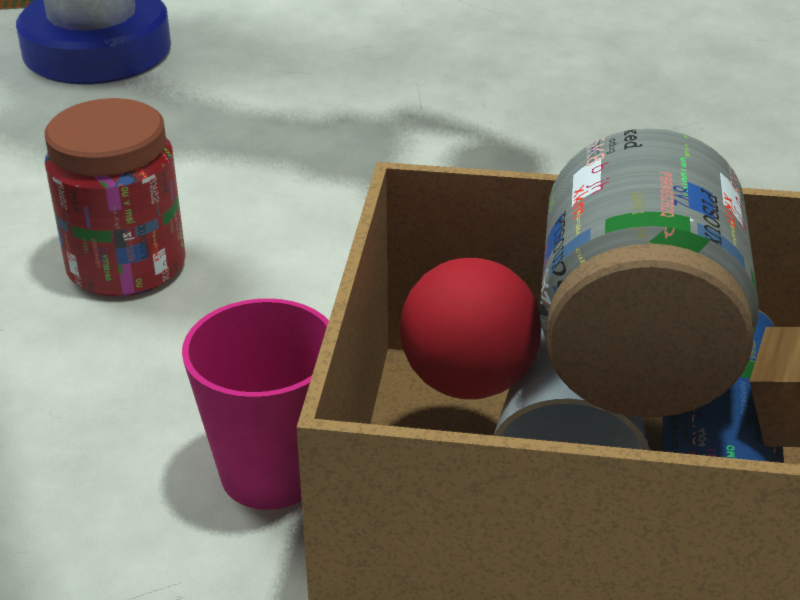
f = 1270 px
line length the cup seen at (254, 420) to the jar seen at (114, 196): 200 mm
3D distance between point (124, 74) and the ball seen at (470, 328): 507 mm
the jar seen at (114, 196) depth value: 708 mm
camera-to-point (346, 387) distance: 569 mm
point (630, 165) depth estimate: 545 mm
the ball seen at (470, 328) depth (from camera): 568 mm
